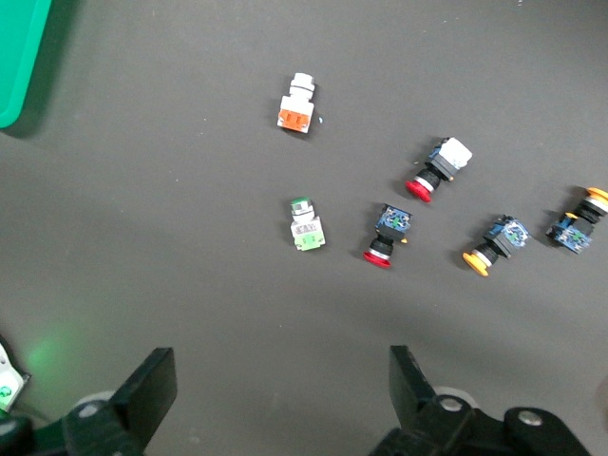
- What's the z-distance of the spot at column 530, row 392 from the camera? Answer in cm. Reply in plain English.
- 53.7 cm.
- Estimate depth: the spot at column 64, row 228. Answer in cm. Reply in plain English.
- 50.1 cm or so.
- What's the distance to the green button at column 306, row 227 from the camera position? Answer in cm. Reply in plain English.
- 46.2 cm or so.
